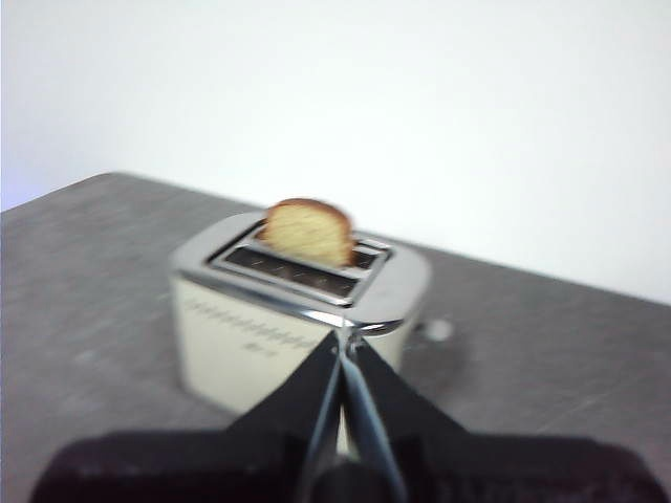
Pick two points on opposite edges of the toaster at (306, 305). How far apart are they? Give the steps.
Real span ≈ 25.4 cm
Opposite edges: (175, 320), (426, 292)
Span in pixels = √((426 − 175)² + (320 − 292)²) = 253 px
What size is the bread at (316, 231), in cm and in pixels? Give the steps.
Real span ≈ 9.5 cm
Opposite edges: (267, 218), (352, 241)
Span in pixels = √((352 − 267)² + (241 − 218)²) = 88 px
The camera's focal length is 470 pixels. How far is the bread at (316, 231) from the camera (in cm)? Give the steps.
Depth = focal length × real span / span in pixels = 470 × 9.5 / 88 = 50.7 cm
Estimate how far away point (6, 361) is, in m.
0.576
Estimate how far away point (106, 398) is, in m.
0.536
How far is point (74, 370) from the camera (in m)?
0.569
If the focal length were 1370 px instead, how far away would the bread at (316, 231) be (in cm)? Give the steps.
Depth = focal length × real span / span in pixels = 1370 × 9.5 / 88 = 147.9 cm
